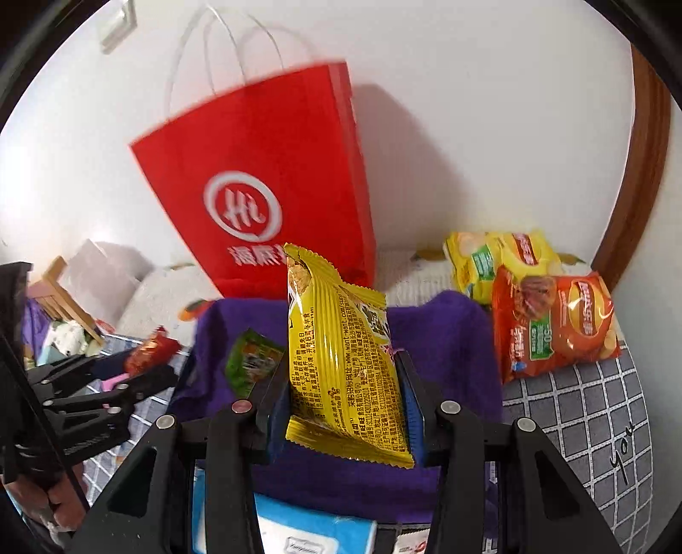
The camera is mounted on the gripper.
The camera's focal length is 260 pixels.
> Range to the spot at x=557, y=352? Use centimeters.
20
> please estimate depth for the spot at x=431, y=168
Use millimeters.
302
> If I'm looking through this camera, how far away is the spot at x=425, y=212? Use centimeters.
35
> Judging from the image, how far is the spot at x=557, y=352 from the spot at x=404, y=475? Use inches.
8
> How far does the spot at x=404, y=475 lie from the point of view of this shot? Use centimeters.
19
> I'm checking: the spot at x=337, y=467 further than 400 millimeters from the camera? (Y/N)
N.
